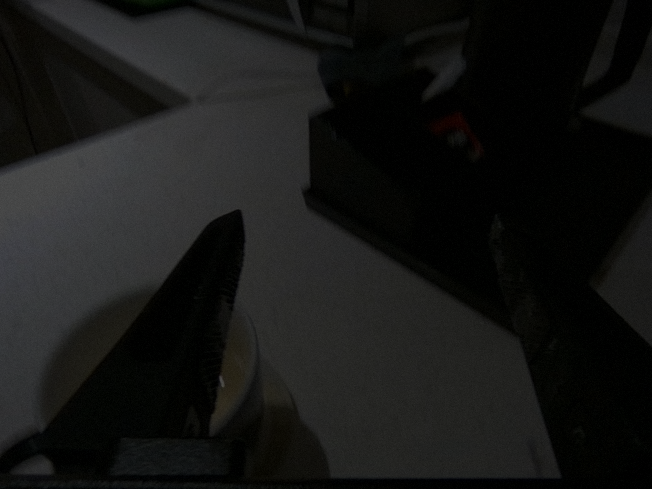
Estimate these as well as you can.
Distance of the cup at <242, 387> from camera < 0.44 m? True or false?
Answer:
True
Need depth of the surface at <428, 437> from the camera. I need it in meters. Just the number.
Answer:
0.259
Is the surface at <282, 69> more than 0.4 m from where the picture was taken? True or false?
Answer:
True
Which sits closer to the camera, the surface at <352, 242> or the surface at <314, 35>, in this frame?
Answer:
surface at <352, 242>
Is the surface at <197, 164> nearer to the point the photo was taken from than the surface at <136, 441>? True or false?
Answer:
False
